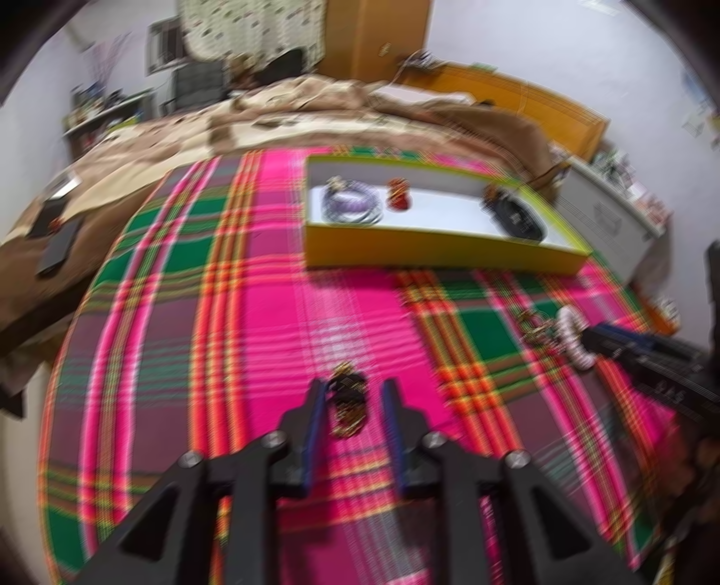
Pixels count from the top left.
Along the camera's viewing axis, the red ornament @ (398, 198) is 24.6 cm out.
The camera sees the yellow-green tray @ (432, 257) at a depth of 18.8 cm.
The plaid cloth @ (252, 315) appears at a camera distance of 15.2 cm.
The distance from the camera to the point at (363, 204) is 23.3 cm.
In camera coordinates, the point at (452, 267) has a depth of 20.1 cm.
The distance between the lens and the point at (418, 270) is 19.4 cm.
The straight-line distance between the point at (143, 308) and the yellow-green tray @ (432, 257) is 20.3 cm.
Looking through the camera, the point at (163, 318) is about 14.1 cm away.
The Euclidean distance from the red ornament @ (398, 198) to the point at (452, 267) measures 9.4 cm.
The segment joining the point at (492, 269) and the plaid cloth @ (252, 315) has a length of 18.3 cm.
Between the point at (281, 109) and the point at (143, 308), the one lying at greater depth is the point at (281, 109).
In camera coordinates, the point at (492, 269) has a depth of 20.6 cm.
